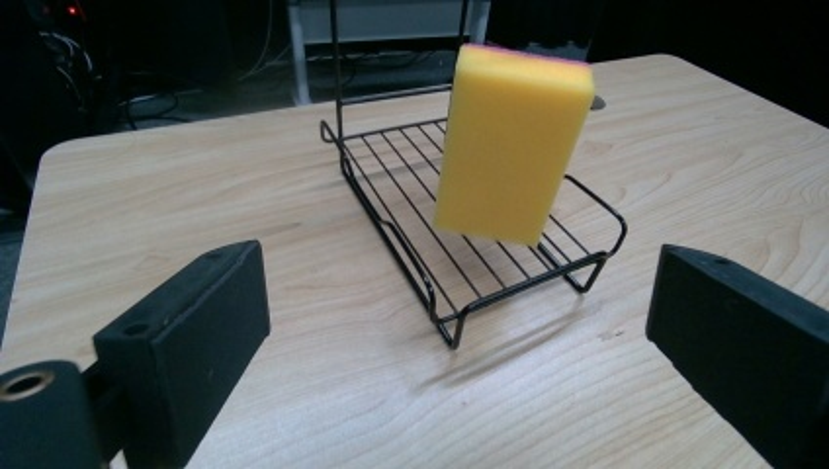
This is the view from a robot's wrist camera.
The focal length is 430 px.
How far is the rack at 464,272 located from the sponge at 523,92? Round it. 14 cm.
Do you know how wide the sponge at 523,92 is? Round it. 7 cm.
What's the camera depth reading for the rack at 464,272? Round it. 30 cm.
